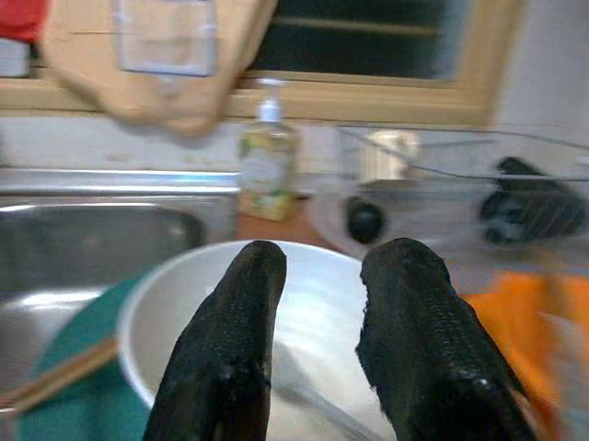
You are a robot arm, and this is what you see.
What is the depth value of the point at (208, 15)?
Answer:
About 49.9 cm.
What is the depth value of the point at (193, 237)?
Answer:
About 49.5 cm.
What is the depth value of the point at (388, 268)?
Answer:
About 8.3 cm.
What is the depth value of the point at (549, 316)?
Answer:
About 22.4 cm.
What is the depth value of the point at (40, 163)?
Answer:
About 57.7 cm.
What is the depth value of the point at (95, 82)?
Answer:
About 53.3 cm.
